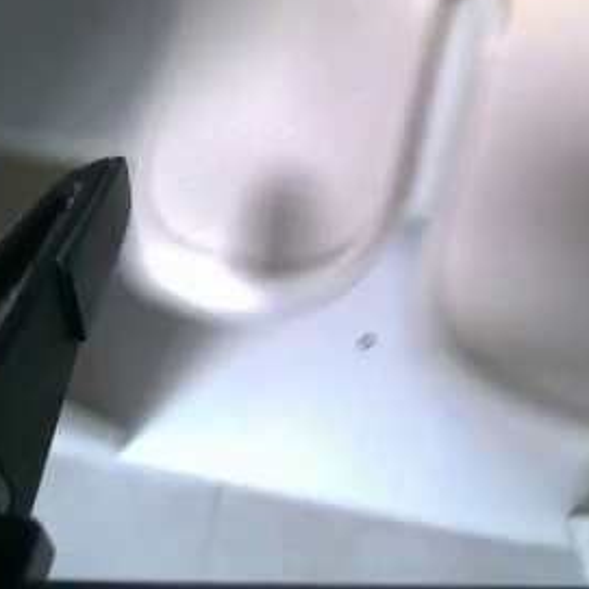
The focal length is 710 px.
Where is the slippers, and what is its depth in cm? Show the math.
Position in the image: (307, 66)
Edge pixels: (169, 46), (427, 85)
Apparent size = sqrt((427 - 169)**2 + (85 - 46)**2) = 261 px
Actual size ~ 7.2 cm
Depth = focal length * actual size / apparent size = 710 * 7.2 / 261 = 19.6 cm
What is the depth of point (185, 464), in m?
0.36
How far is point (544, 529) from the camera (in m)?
0.35
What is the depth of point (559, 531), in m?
0.35
